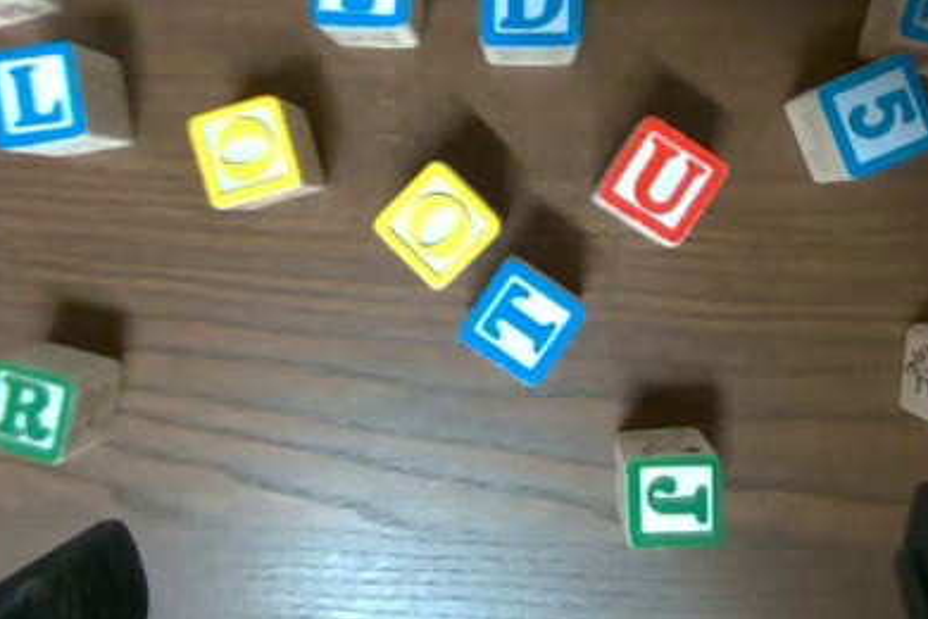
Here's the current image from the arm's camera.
Would a leftward sideways sweep of the gripper, in the camera's view, be the direction that could clip the green-faced cube near (51, 386)?
1. no
2. yes
2. yes
If a divider is placed between the red-faced cube near (665, 174) and the yellow cube near (439, 222), on which side of it in the image does the red-faced cube near (665, 174) end up, right or left?
1. right
2. left
1. right
Measuring sideways from the green-faced cube near (51, 386), which edge of the frame, left or right, could a ruler reach only in the longest distance?
1. left
2. right
2. right
Swiping the red-faced cube near (665, 174) away from the gripper: left or right, from the camera's view?
1. left
2. right
2. right
